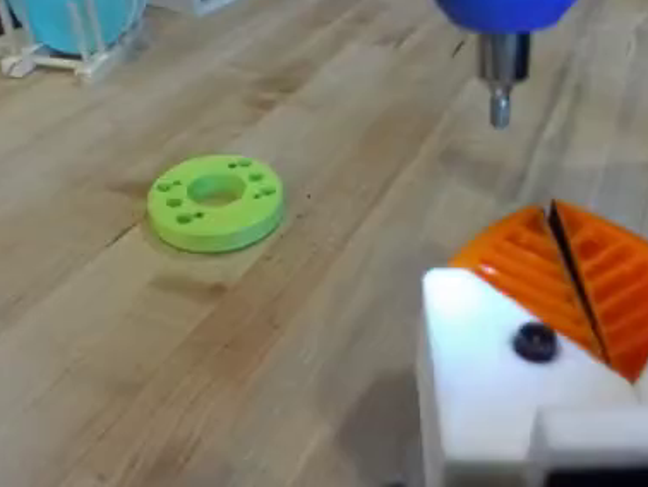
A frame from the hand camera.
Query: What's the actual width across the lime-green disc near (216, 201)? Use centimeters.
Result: 8.7 centimeters
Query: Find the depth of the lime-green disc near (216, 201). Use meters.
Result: 0.437 meters
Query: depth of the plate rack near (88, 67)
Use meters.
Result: 0.566 meters
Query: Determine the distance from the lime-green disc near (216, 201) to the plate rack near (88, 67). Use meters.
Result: 0.234 meters
